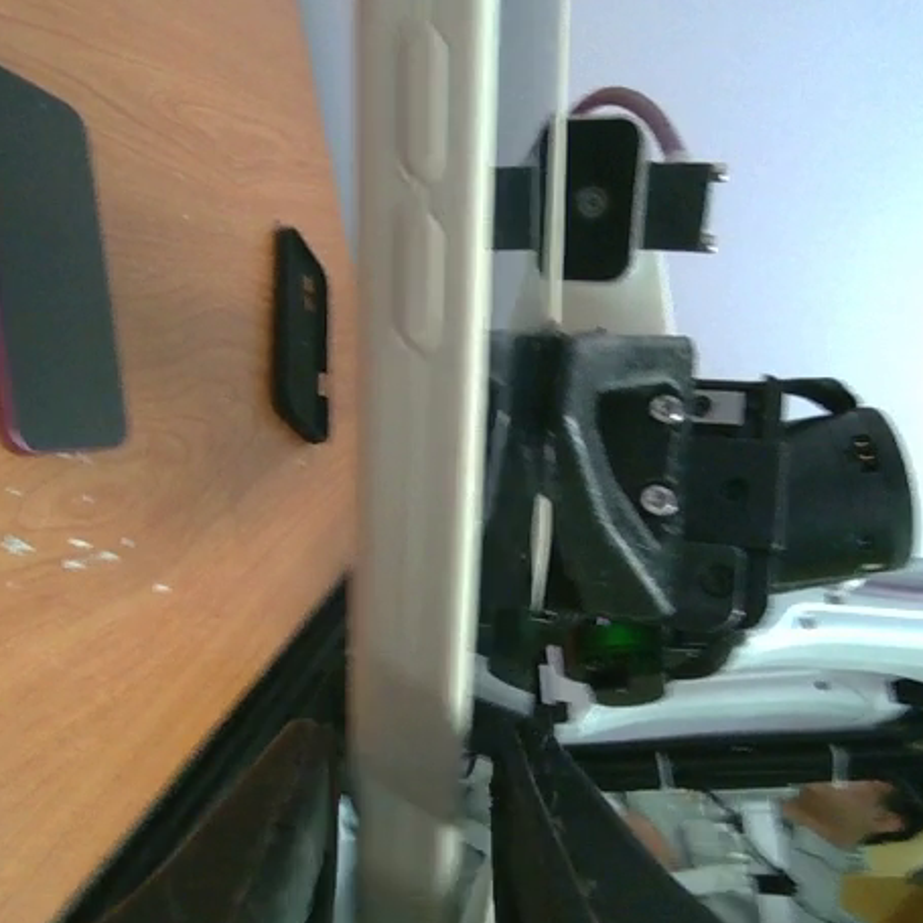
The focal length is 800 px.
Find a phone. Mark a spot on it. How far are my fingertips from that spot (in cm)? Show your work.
Where the fingertips would meet: pixel (414, 767), depth: about 9.5 cm
Phone: pixel (19, 138), depth: about 30.0 cm
Forward = object depth - fingertip depth = 30.0 - 9.5 = 20.5 cm
Right of the fingertips: about -14.8 cm
Down from the fingertips: about -16.4 cm
Straight-line distance = sqrt(forward^2 + right^2 + down^2) = sqrt(20.5^2 + (-14.8)^2 + (-16.4)^2) = 30.1 cm
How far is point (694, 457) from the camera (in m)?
0.199
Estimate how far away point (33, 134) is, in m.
0.308
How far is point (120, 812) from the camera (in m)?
0.316
